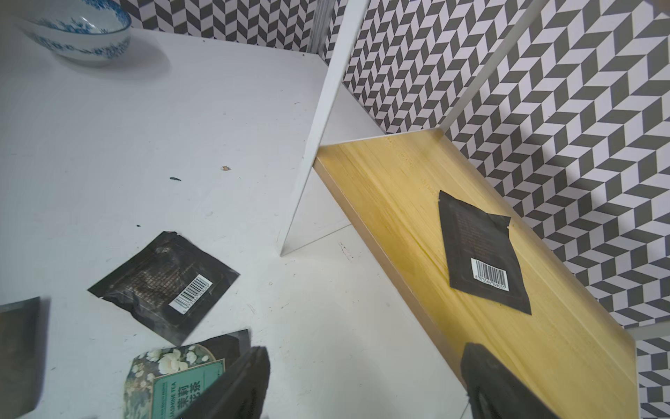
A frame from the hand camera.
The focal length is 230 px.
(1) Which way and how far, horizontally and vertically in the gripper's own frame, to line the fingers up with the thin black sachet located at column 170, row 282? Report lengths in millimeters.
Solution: Move 187 millimeters to the left and 72 millimeters down.
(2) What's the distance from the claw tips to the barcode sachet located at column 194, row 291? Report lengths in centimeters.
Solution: I'd put it at 22.2 centimeters.
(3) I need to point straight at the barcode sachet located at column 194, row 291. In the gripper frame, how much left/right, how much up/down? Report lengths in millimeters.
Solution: The sideways and vertical offset from the gripper's axis to the barcode sachet located at column 194, row 291 is 166 millimeters to the left and 83 millimeters down.
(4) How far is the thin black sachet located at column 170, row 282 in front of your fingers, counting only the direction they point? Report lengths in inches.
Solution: Still 4.8 inches.
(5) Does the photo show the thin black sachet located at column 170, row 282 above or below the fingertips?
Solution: In the photo, the thin black sachet located at column 170, row 282 is above the fingertips.
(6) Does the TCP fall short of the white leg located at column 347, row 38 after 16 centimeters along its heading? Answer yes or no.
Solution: no
